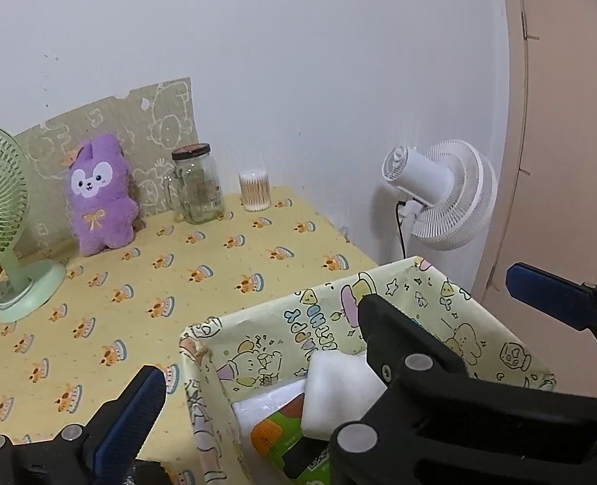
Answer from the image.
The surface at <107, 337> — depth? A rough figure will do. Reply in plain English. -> 30 cm from the camera.
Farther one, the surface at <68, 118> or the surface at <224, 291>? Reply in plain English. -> The surface at <68, 118> is further.
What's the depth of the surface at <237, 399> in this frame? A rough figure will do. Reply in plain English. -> Around 22 cm.
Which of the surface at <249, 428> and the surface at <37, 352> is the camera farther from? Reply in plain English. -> the surface at <37, 352>
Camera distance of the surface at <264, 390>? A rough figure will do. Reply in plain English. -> The surface at <264, 390> sits about 22 cm away.
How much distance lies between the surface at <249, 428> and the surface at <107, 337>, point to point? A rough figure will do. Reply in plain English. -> Roughly 22 cm.
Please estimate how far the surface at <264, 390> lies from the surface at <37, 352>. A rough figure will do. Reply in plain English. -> Straight line: 32 cm.
